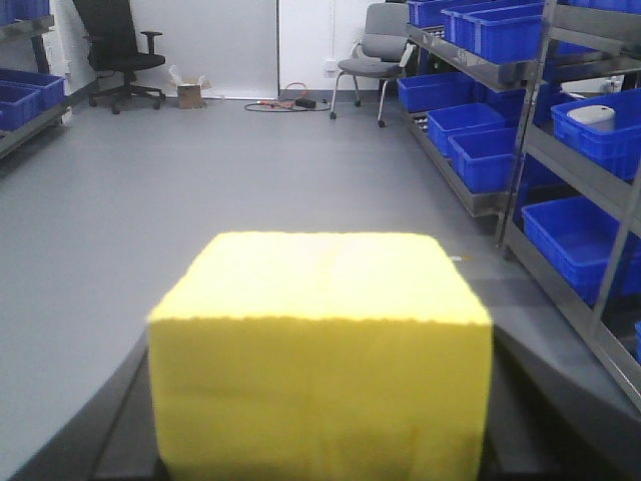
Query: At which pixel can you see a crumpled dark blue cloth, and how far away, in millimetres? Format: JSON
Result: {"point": null, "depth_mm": null}
